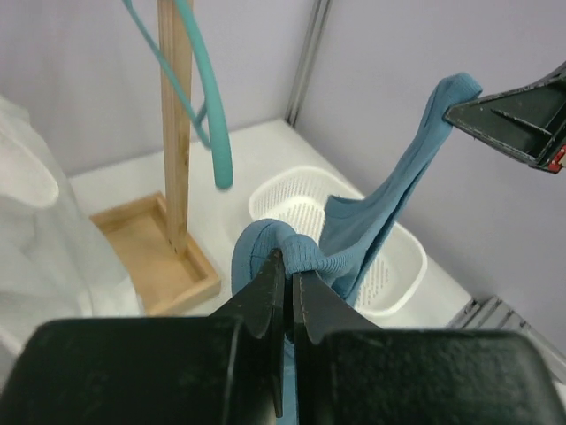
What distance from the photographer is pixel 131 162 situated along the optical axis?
80.2 cm

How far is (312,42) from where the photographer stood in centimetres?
89.6

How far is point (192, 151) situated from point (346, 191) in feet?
1.31

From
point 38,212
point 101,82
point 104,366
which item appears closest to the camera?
point 104,366

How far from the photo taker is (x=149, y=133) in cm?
79.8

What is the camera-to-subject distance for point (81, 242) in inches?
16.89

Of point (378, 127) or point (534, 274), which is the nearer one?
point (534, 274)

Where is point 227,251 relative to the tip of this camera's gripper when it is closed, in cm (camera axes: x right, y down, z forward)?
(-12.3, 5.8, 55.4)

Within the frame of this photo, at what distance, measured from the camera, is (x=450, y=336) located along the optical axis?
0.03m

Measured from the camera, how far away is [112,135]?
744 mm

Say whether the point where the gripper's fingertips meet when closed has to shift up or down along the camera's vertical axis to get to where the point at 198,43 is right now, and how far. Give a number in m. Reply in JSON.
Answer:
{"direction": "up", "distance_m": 0.146}

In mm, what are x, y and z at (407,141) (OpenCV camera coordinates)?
(280, -168, 807)

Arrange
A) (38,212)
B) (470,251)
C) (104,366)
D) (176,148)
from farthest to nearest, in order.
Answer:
(470,251) → (176,148) → (38,212) → (104,366)

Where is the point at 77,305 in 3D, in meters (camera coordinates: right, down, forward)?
(-0.271, 0.120, 0.441)

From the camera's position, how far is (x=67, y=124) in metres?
0.67

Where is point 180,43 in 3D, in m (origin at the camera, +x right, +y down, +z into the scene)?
(-0.110, -0.174, 0.352)

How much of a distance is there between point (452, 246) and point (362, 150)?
32.9cm

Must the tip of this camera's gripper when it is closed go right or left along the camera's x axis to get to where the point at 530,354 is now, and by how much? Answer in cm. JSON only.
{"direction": "right", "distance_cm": 2.2}

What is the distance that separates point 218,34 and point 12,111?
20.21 inches

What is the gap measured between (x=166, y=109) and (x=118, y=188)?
1.266ft

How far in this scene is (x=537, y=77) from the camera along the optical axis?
57.8 centimetres

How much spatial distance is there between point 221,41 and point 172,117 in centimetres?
41.3

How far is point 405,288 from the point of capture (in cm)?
66.9

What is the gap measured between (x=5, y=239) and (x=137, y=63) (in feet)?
1.58

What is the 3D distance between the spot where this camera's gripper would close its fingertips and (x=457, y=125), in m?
0.23

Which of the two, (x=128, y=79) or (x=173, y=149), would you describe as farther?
(x=128, y=79)

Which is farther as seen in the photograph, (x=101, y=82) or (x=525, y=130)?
(x=101, y=82)
